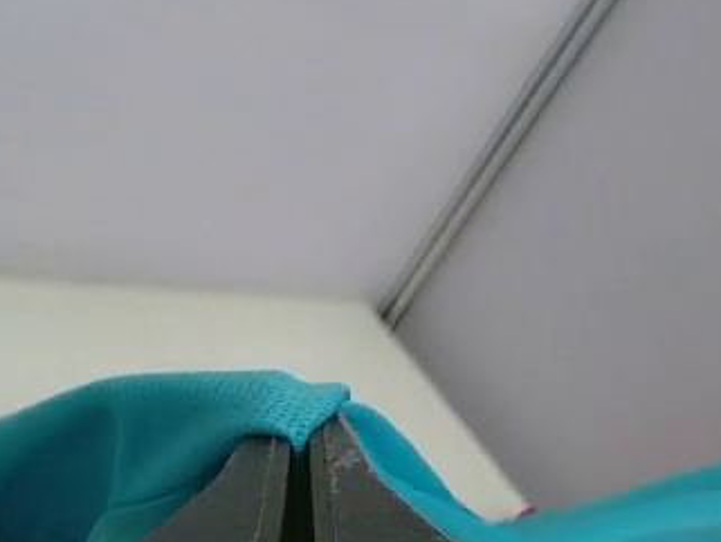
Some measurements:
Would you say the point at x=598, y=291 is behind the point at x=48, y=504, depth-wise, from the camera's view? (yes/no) yes
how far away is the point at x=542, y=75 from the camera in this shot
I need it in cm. 106.6cm
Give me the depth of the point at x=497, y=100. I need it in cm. 106.7cm
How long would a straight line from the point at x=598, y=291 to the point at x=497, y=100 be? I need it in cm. 25.4cm
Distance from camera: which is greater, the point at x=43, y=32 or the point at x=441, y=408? the point at x=441, y=408
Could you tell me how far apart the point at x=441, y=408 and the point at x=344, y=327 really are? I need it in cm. 15.4cm
